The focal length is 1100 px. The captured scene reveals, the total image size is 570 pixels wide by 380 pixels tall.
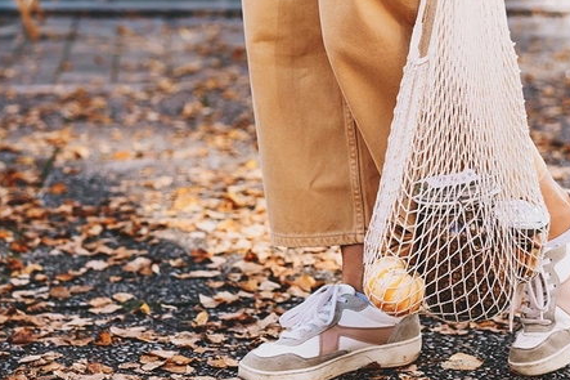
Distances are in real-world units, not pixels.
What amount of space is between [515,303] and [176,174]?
2.12 metres

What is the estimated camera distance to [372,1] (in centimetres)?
191

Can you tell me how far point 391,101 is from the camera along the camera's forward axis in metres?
2.02

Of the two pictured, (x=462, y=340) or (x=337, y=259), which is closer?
(x=462, y=340)

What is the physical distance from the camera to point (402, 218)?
2015mm

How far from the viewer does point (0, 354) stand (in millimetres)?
2344

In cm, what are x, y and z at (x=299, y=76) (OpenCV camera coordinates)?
(3, -22, 211)

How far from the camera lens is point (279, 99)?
2.11m

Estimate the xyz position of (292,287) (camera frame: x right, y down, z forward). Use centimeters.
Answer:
(2, 24, 273)

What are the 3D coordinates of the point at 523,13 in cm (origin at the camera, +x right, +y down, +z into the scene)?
(188, -139, 858)

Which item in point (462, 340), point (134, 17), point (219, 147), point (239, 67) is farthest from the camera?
point (134, 17)

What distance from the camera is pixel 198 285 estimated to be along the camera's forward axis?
2.80 m

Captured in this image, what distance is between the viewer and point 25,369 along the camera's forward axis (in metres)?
2.26

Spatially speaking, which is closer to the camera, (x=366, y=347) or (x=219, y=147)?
(x=366, y=347)

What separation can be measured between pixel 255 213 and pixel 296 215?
1.29 m

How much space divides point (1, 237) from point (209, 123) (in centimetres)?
177

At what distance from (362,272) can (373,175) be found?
0.66 feet

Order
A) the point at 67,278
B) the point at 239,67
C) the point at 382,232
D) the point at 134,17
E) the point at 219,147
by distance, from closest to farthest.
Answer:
1. the point at 382,232
2. the point at 67,278
3. the point at 219,147
4. the point at 239,67
5. the point at 134,17

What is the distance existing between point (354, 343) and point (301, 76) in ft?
1.74

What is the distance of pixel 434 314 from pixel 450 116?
0.40m

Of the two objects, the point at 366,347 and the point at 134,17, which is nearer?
the point at 366,347

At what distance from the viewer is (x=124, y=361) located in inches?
90.6

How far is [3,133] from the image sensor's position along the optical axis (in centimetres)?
473
